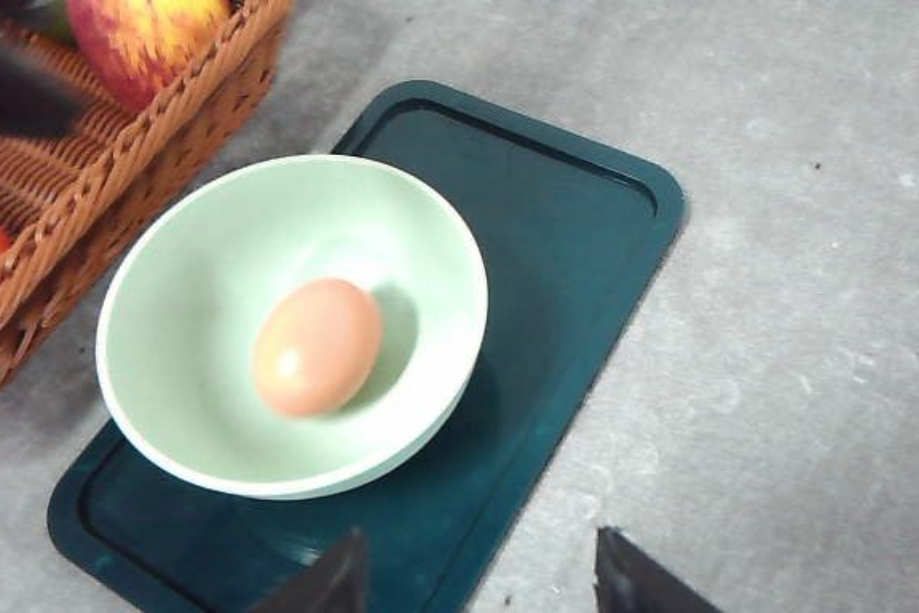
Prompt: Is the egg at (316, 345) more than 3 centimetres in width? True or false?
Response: true

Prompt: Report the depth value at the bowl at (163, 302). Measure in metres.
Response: 0.267 metres

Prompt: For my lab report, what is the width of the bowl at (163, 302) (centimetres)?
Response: 13.1 centimetres

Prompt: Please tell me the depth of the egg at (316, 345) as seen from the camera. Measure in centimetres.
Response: 25.9 centimetres

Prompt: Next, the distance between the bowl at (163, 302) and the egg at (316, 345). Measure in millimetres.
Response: 61 millimetres

